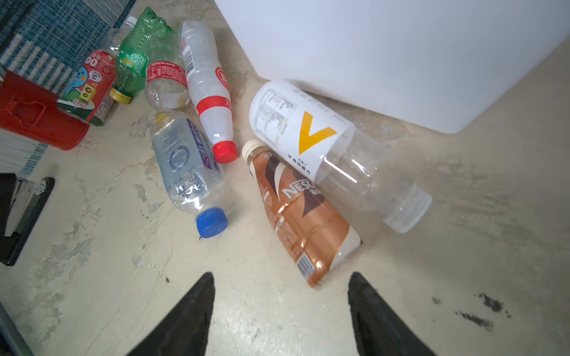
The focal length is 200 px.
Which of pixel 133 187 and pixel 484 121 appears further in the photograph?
pixel 133 187

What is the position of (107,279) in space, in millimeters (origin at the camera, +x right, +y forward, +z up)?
(-251, 287, -138)

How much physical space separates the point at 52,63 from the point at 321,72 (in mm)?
622

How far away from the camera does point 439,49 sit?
0.137 metres

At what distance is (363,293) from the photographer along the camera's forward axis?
81 millimetres

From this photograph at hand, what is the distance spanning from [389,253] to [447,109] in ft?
0.437

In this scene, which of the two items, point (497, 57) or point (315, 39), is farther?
point (315, 39)

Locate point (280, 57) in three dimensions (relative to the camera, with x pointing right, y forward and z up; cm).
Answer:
(-0.1, 23.1, 12.8)

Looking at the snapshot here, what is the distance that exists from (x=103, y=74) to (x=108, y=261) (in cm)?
30.4

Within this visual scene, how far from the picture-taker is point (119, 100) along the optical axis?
1.225 feet

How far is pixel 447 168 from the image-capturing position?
0.651 feet

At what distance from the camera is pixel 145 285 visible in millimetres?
265

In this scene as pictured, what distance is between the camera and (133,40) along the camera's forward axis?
1.123 feet

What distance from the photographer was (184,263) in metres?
0.257

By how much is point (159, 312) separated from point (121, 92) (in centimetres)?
35.6

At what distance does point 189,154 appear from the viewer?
0.235m

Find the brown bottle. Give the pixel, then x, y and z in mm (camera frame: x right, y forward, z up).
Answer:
(302, 221), at (17, 168, -35)

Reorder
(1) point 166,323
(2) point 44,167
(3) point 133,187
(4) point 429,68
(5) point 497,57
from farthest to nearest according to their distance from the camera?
(2) point 44,167
(3) point 133,187
(4) point 429,68
(5) point 497,57
(1) point 166,323
